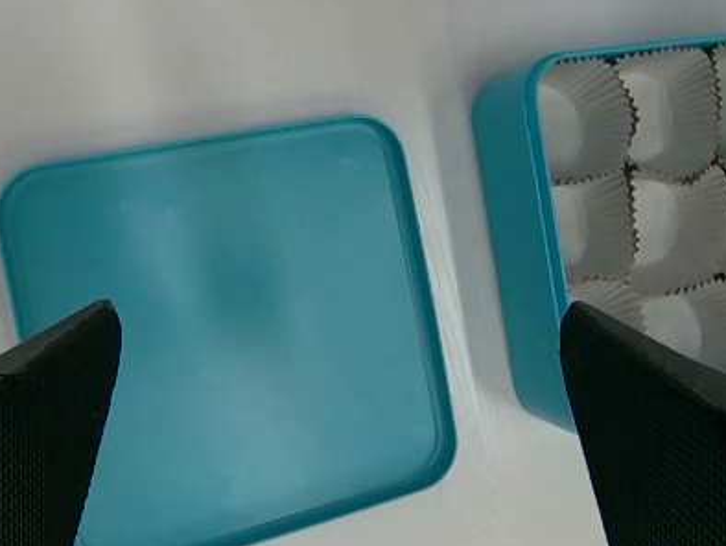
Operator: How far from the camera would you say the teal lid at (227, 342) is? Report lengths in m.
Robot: Close to 0.338 m.
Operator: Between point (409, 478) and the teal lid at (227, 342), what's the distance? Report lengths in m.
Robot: approx 0.115 m
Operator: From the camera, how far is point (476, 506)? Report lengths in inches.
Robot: 15.0 in, roughly.
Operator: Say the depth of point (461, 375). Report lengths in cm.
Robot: Its depth is about 37.5 cm.
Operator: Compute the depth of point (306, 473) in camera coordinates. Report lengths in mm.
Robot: I'd say 351 mm.
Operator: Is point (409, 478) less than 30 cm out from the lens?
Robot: No
